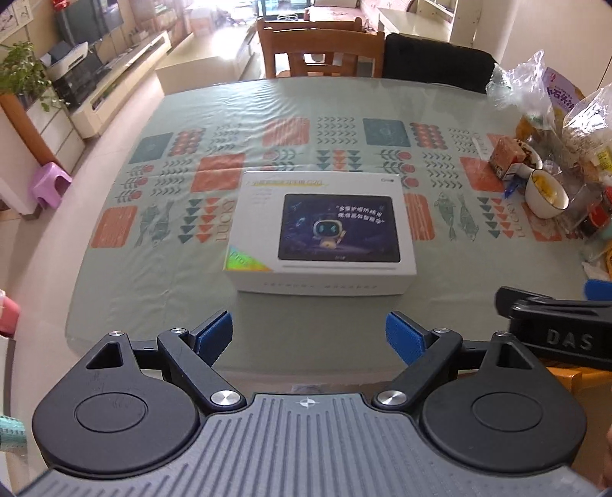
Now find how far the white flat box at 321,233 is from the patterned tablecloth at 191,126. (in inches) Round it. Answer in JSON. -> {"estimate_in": 19}
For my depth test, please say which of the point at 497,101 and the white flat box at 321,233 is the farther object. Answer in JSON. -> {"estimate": "point at 497,101"}
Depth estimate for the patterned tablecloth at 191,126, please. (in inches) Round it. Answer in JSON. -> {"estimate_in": 25}
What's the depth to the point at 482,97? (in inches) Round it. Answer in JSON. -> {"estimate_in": 28}
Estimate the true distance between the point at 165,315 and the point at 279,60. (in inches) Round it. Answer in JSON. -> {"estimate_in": 39}
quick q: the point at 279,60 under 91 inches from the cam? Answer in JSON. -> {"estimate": true}
